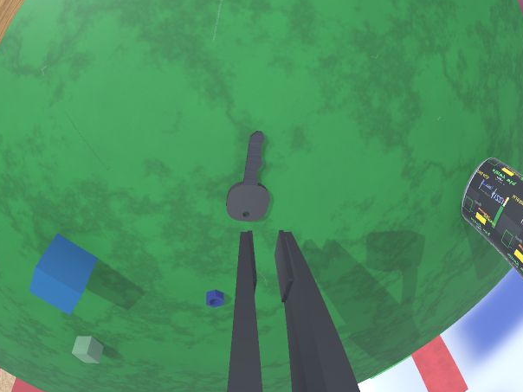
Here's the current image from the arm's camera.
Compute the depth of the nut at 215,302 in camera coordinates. 0.179m.
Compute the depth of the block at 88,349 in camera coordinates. 0.178m.
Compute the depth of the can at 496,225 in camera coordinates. 0.143m.
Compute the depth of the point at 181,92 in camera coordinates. 0.108m.
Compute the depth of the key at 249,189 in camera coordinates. 0.137m.
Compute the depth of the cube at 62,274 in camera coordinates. 0.115m.
